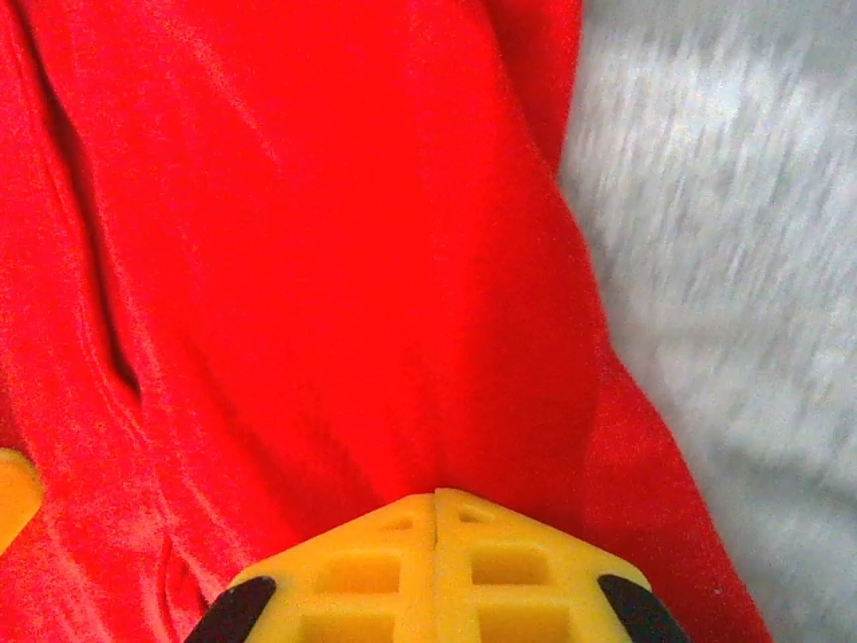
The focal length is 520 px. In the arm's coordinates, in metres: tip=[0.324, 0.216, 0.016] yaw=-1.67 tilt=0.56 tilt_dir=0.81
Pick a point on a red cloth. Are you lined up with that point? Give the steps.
Red cloth: pixel (334, 200)
Where the gripper would land: (436, 520)
Error right in the image ≈ -0.016 m
Error up in the image ≈ 0.057 m
Image right, in the arm's axes = (cos(yaw), sin(yaw)) = (cos(-1.67), sin(-1.67)) = (-0.099, -0.995)
Image up, in the arm's axes = (-sin(yaw), cos(yaw)) = (0.995, -0.099)
Move = error right × image right + error up × image up = -0.016 × (-0.099, -0.995) + 0.057 × (0.995, -0.099) = (0.058, 0.010) m
New position = tip + move = (0.324, 0.216) + (0.058, 0.010) = (0.382, 0.226) m
Distance to move = √(0.058² + 0.010²) = 0.059 m
Lined up (within 0.02 m)? 0.059 ≥ 0.02, so no
